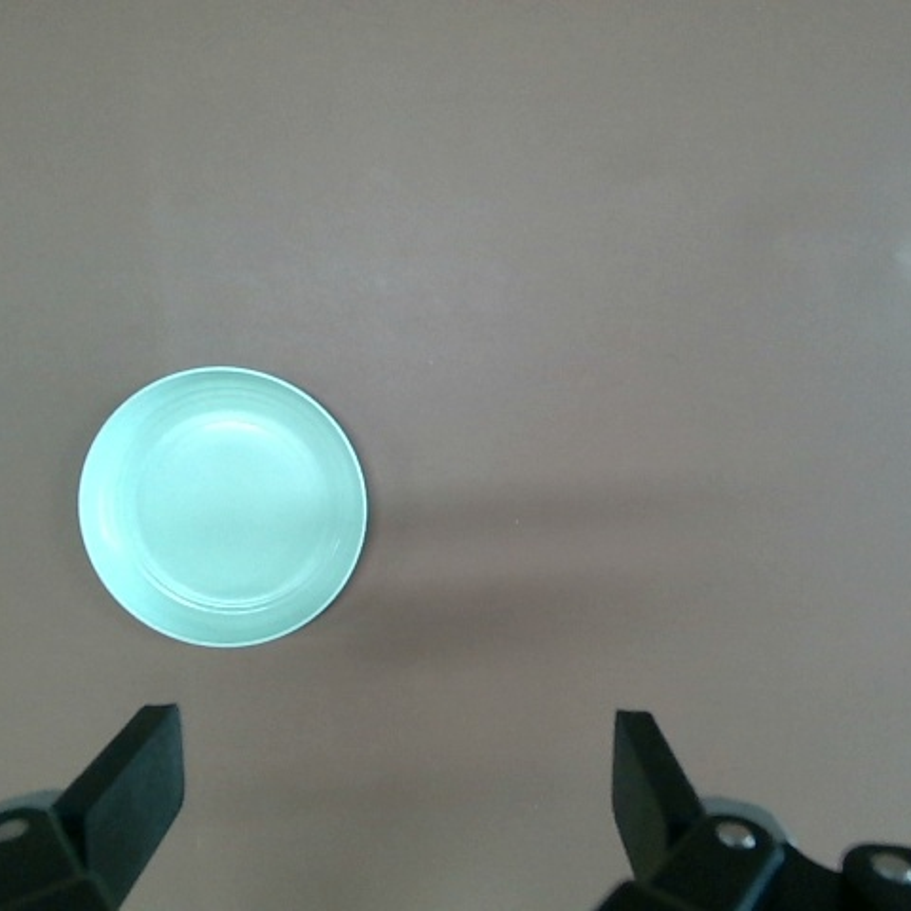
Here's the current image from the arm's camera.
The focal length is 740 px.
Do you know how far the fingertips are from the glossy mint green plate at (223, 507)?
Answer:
~15.7 inches
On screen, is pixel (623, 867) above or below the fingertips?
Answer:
below
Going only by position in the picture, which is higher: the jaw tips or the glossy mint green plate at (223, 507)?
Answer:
the glossy mint green plate at (223, 507)
